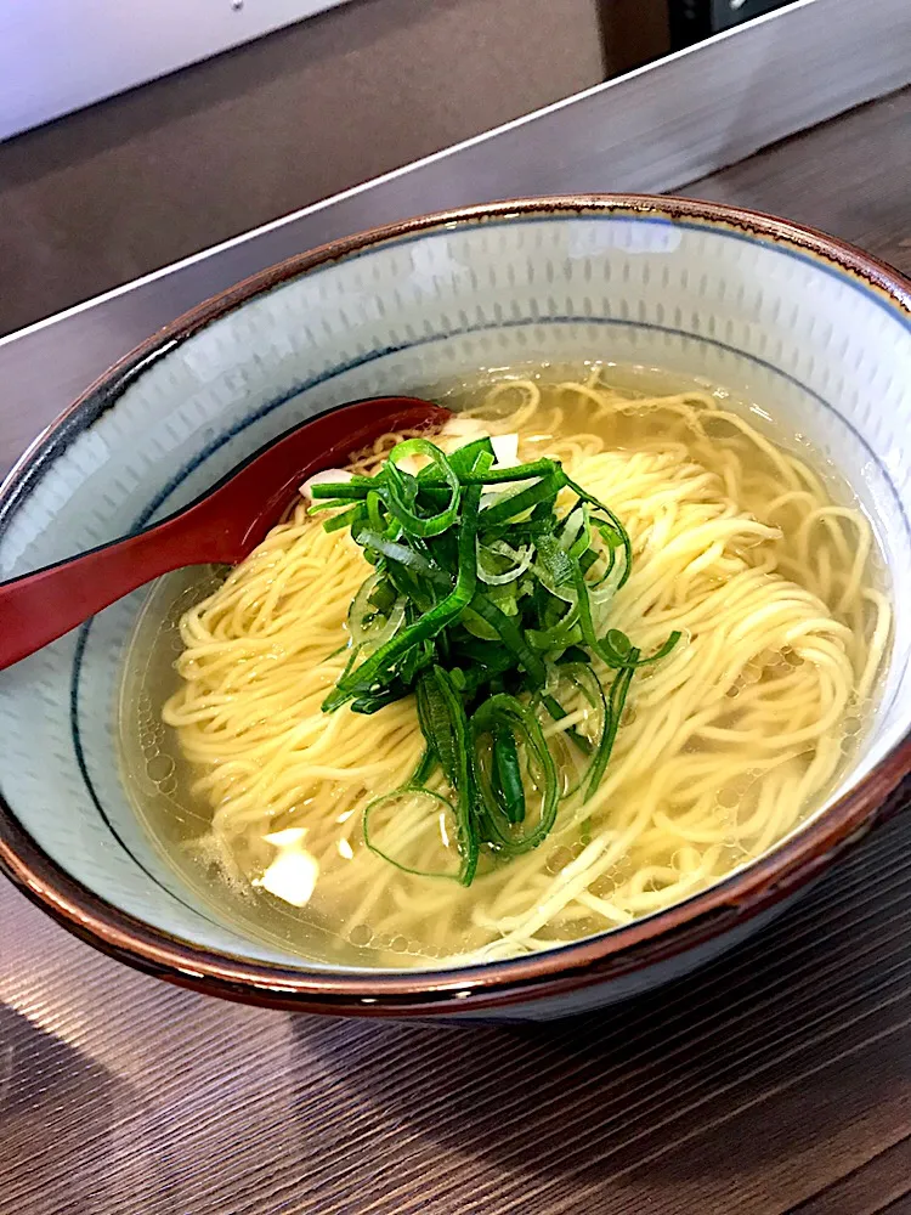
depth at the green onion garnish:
26.1 cm
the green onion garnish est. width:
5.9 cm
